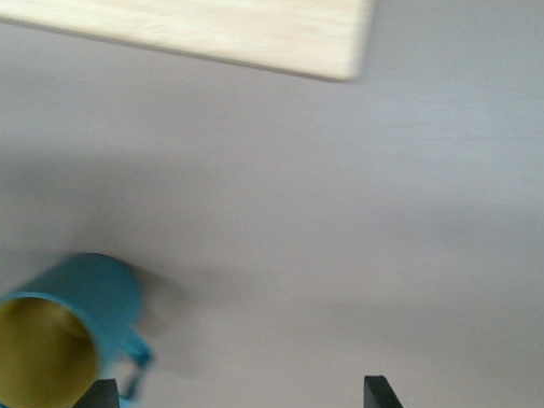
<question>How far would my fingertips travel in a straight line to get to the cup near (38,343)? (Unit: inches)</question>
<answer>around 7.9 inches</answer>
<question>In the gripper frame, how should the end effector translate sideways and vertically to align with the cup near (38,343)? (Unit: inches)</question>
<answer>6.0 inches left, then 1.3 inches down</answer>
